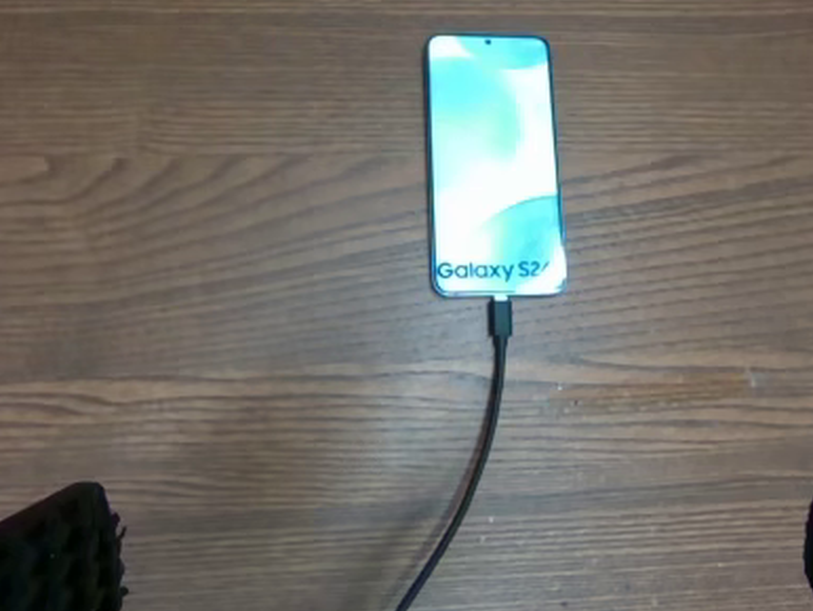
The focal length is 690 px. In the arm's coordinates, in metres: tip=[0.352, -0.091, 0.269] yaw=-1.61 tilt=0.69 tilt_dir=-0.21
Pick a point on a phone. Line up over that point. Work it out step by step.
Phone: pixel (498, 230)
Spot straight below the gripper: (375, 459)
Offset right in the image ≈ 0.064 m
Offset up in the image ≈ 0.126 m
Image right, in the arm's axes = (cos(yaw), sin(yaw)) = (cos(-1.61), sin(-1.61)) = (-0.039, -0.999)
Image up, in the arm's axes = (-sin(yaw), cos(yaw)) = (0.999, -0.039)
Move = offset right × image right + offset up × image up = 0.064 × (-0.039, -0.999) + 0.126 × (0.999, -0.039) = (0.123, -0.069) m
Target = tip + move = (0.352, -0.091) + (0.123, -0.069) = (0.475, -0.160) m
Length of the move = √(0.123² + (-0.069)²) = 0.141 m
Lined up before the move (within 0.02 m)? 0.141 ≥ 0.02, so no
